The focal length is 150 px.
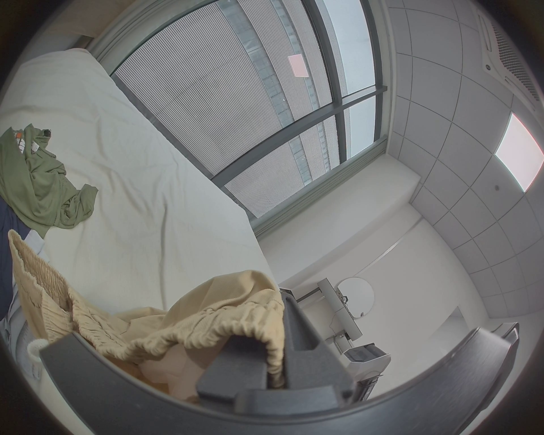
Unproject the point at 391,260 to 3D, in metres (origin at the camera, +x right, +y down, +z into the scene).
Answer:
(2.011, 0.720, 1.973)

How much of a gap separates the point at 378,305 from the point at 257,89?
3210 millimetres

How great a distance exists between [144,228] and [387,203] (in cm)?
251.3

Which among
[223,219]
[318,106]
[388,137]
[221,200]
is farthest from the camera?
[388,137]

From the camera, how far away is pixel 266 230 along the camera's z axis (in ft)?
7.16

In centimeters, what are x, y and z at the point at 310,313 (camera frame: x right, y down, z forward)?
(65.5, 163.2, 216.5)

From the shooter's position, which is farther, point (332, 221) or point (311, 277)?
point (311, 277)

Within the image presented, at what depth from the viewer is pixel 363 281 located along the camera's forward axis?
2.04m

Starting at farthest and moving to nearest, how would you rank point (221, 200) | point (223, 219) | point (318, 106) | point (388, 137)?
point (388, 137) > point (318, 106) > point (221, 200) > point (223, 219)

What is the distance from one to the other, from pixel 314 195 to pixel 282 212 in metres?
0.54

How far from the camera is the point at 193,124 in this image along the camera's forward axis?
1048mm

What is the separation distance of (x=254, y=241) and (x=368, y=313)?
2179 millimetres

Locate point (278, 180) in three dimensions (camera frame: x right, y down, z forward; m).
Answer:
(0.088, -0.479, 1.847)

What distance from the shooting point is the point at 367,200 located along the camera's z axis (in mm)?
1914

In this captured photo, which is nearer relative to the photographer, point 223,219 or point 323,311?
point 223,219

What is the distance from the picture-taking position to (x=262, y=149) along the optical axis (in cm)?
143.4

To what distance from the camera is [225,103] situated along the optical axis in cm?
104.3

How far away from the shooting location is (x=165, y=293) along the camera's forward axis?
0.968 feet

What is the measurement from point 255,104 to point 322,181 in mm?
1311

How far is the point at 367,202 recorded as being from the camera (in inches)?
74.96

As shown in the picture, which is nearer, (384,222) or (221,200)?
(221,200)

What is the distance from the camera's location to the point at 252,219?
2.11m

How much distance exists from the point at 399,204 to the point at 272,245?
222.3 centimetres
